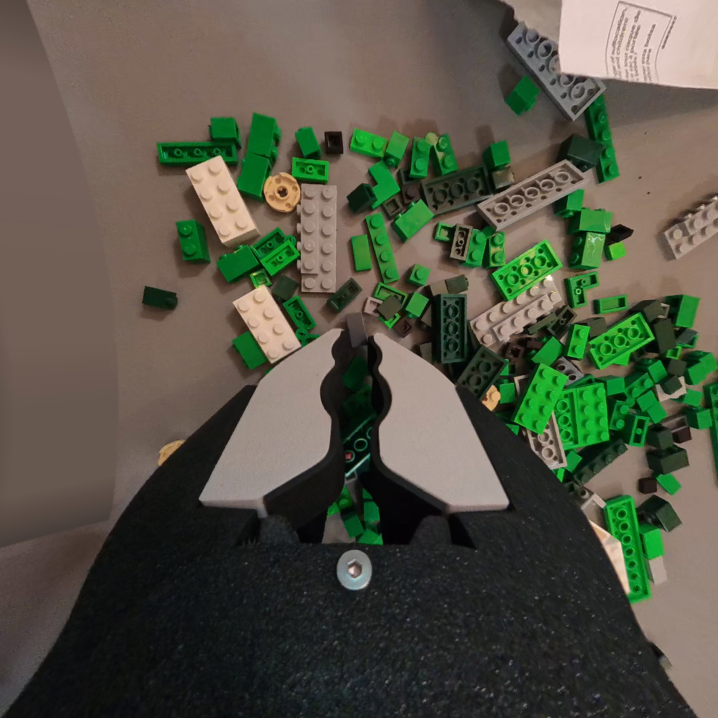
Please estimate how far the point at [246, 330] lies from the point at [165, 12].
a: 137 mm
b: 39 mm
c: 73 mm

a: 137 mm

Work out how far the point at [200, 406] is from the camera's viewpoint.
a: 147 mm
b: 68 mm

a: 147 mm

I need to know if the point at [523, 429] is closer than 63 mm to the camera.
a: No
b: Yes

a: No

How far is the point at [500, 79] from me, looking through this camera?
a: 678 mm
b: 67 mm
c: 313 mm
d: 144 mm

d: 144 mm

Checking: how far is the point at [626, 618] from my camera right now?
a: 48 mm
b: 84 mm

a: 48 mm

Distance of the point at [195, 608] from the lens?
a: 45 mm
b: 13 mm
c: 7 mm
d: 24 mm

a: 45 mm

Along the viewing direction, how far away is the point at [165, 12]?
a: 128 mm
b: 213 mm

a: 128 mm

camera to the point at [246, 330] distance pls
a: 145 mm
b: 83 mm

a: 145 mm

